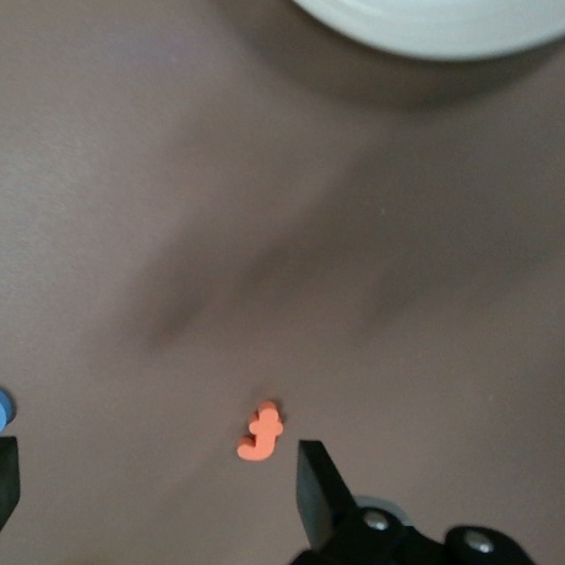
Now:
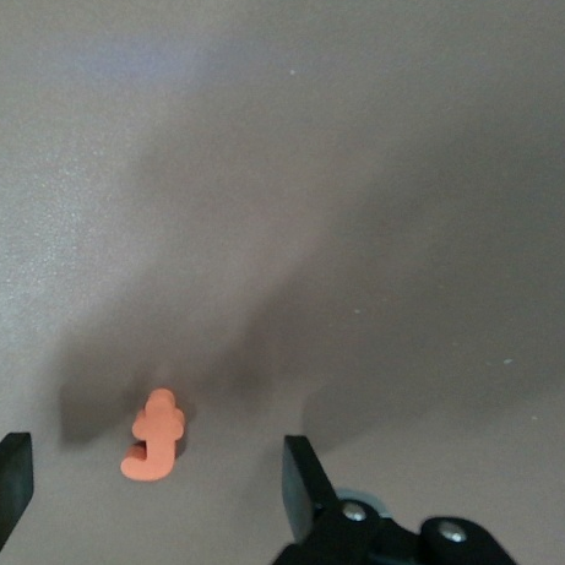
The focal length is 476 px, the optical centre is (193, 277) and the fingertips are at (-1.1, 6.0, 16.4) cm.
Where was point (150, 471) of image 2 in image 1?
[258, 454]
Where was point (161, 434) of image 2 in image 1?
[268, 431]
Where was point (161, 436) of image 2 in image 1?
[268, 432]
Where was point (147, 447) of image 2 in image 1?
[256, 439]
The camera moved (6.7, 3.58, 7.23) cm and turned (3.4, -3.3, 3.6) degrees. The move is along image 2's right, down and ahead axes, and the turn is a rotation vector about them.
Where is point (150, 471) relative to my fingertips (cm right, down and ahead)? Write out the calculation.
In image 1: (258, 454)
Lens distortion: small
Corrected for the turn = (258, 454) rotated by (-3.4, 3.3, -3.6) degrees = (300, 483)
Shift in x = 300 - 150 = 150 px
Pixels from centre = 300 - 193 = 107 px
Depth = (focal length * move right - pixels from centre * move ahead) / shift = (476 * 6.7 - 107 * 7.23) / 150 = (3189.2 - 773.61) / 150 = 2415.59 / 150 = 16.1 cm
Right of the camera = (x - centre x) * depth / focal length = (150 - 193) * 16.1 / 476 = -1.5 cm
Down from the camera = (y - centre y) * depth / focal length = (471 - 277) * 16.1 / 476 = 6.6 cm
Offset = (right, down, depth) - fingertips = (-1.5, 6.6, 16.1) - (-1.1, 6.0, 16.4) = (-0.4, 0.6, -0.3) cm
Between the fingers? yes
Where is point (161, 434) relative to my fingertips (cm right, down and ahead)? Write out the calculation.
In image 1: (268, 431)
Lens distortion: small
Corrected for the turn = (268, 431) rotated by (-3.4, 3.3, -3.6) degrees = (309, 459)
Shift in x = 309 - 161 = 148 px
Pixels from centre = 309 - 193 = 116 px
Depth = (focal length * move right - pixels from centre * move ahead) / shift = (476 * 6.7 - 116 * 7.23) / 148 = (3189.2 - 838.68) / 148 = 2350.52 / 148 = 15.9 cm
Right of the camera = (x - centre x) * depth / focal length = (161 - 193) * 15.9 / 476 = -1.1 cm
Down from the camera = (y - centre y) * depth / focal length = (434 - 277) * 15.9 / 476 = 5.2 cm
Offset = (right, down, depth) - fingertips = (-1.1, 5.2, 15.9) - (-1.1, 6.0, 16.4) = (0.0, -0.8, -0.5) cm
Between the fingers? yes
